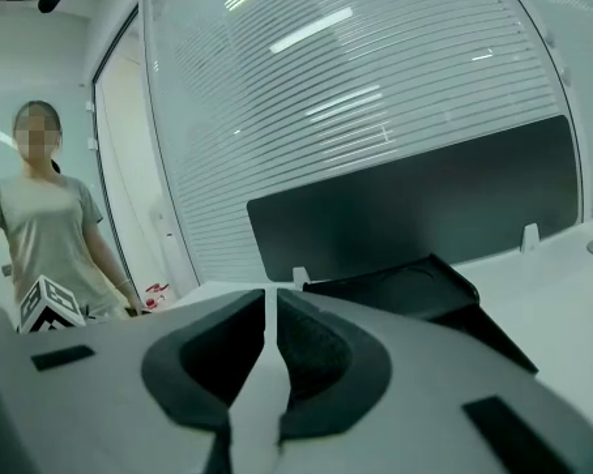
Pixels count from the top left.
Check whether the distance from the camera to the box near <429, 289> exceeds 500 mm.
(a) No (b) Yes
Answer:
(a) No
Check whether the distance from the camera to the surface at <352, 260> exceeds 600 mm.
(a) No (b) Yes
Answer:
(a) No
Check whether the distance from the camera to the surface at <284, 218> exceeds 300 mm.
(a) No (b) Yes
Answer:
(b) Yes
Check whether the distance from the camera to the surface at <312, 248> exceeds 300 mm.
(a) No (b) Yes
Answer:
(b) Yes
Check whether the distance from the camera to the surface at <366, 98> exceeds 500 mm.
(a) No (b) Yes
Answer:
(a) No
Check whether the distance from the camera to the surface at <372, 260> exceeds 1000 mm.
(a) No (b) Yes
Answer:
(a) No
